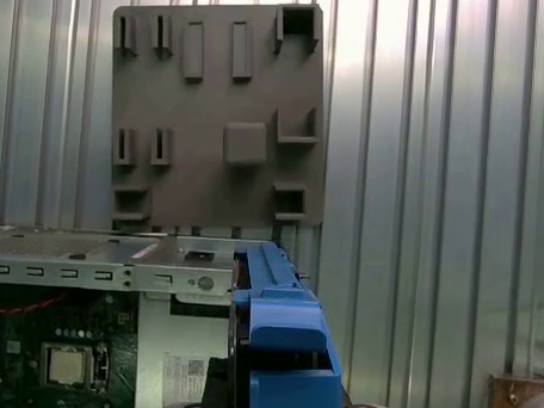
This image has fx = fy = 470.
Q: distance between point 302,161 and point 302,369?
[a] 14 inches
[b] 29 inches
a
how much further is point 302,161 than point 302,369 from the cam
[a] 7 inches
[b] 3 inches
[c] 2 inches
[d] 14 inches
d
What is the depth value of point 191,184?
[a] 6 inches
[b] 18 inches
[c] 11 inches
b
Could you estimate how far the disk at 283,353 is from the camera?
[a] 10 inches
[b] 20 inches
[c] 5 inches
[d] 42 inches
c
depth check: point 278,405 beyond point 409,164?
[a] Yes
[b] No
b
From where this photo was taken, how far away is point 525,407?
[a] 38 inches
[b] 19 inches
b
